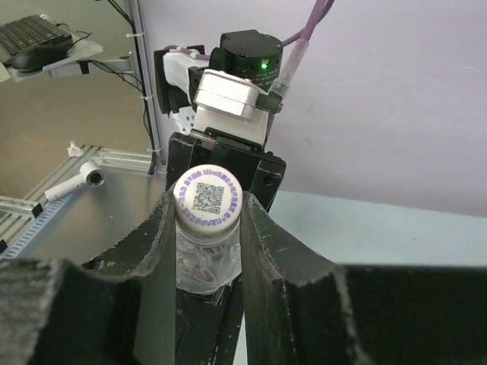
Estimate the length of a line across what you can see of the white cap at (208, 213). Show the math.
True size ~ 3.3 cm
Endpoints: (208, 165), (208, 245)
Apparent size = 245 - 165 = 80 px
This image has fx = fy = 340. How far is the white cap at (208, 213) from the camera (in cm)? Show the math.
Distance = focal length * true size / apparent size = 340 * 3.3 / 80 = 14.0 cm
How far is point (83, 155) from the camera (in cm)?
102.8
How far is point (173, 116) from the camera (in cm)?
63.7
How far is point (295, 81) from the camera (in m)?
0.770
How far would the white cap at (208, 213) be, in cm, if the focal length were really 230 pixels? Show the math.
Distance = focal length * true size / apparent size = 230 * 3.3 / 80 = 9.5 cm
